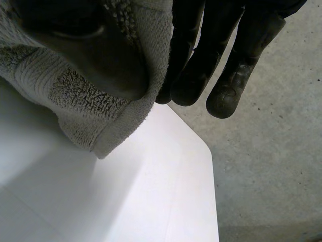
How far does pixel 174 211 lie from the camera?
0.34 metres

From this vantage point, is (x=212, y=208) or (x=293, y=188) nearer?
(x=212, y=208)

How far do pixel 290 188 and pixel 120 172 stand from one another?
27.19 inches

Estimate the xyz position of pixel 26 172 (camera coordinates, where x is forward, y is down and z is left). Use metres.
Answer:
(0.207, 0.056, 0.140)

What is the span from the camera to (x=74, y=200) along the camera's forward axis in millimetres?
224

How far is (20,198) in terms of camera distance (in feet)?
0.61

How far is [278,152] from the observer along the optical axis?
0.67 metres

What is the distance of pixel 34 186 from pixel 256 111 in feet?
2.08

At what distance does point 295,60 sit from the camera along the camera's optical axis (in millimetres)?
572

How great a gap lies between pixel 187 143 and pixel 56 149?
0.40m

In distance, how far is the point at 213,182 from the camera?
53.6cm

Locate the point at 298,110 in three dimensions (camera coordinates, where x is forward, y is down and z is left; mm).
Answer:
(615, -29, -435)

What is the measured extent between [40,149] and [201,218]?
0.31 meters

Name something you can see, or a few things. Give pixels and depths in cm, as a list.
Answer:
- concrete floor [271,151]: 67.8 cm

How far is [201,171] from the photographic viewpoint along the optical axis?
524mm

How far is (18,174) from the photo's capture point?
200 millimetres

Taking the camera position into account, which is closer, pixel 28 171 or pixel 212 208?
pixel 28 171

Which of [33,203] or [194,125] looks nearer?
[33,203]
